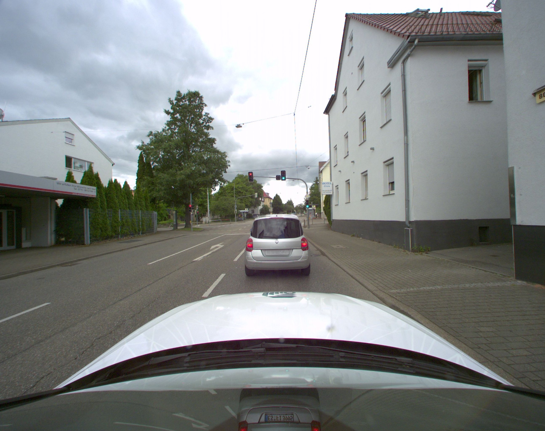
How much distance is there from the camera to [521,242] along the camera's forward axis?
3870 millimetres

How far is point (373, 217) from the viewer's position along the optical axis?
31.8ft

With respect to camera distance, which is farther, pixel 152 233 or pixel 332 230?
pixel 152 233

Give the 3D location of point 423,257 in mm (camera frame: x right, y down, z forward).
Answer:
(4424, 1278, 6132)

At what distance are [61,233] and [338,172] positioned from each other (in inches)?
718

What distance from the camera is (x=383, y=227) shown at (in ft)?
29.2

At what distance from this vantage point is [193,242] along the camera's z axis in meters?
12.7

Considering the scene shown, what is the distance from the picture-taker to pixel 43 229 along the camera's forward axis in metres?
11.9

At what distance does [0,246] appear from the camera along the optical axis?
11803 mm

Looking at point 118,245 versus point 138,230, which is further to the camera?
point 138,230

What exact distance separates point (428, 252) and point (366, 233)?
375 centimetres

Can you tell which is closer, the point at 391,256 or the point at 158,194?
the point at 391,256

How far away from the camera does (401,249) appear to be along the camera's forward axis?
7.47 metres

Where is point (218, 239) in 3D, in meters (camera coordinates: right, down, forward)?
(-3.92, 1.68, 13.96)

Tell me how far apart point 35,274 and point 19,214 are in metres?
8.49

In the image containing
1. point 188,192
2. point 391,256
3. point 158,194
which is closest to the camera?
point 391,256

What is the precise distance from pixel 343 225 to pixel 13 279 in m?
14.6

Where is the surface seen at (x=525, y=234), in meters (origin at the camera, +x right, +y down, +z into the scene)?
(4.64, 0.37, 3.80)

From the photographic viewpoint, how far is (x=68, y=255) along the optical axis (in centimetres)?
909

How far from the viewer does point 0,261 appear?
782cm

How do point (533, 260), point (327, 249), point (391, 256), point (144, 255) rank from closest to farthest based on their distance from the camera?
point (533, 260) < point (391, 256) < point (327, 249) < point (144, 255)

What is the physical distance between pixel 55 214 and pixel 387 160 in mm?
18343

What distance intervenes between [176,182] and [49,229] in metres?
12.0
